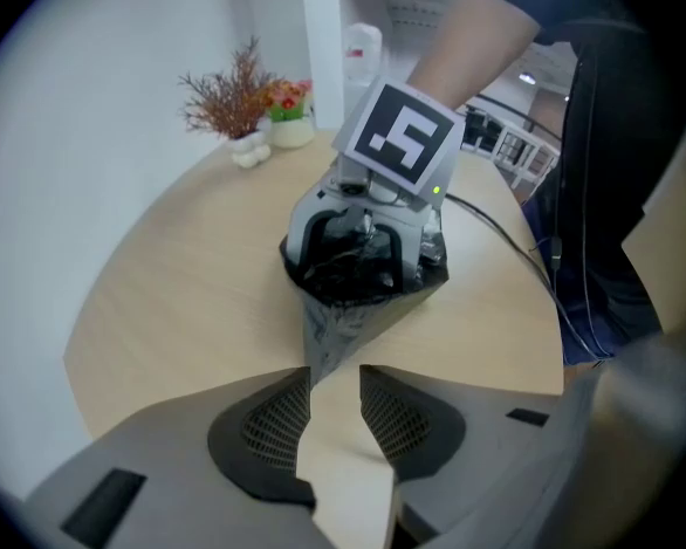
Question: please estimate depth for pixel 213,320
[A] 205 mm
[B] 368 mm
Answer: [A]

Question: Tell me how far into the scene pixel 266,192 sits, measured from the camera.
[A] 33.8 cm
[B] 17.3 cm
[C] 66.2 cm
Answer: [A]

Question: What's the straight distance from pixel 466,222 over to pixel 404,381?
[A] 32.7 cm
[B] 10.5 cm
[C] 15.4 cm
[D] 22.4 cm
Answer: [A]

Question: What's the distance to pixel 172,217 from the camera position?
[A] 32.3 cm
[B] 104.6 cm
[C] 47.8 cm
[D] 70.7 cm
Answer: [A]

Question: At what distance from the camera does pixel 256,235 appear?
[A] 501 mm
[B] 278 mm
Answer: [B]

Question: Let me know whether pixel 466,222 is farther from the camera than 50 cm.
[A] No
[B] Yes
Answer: [A]

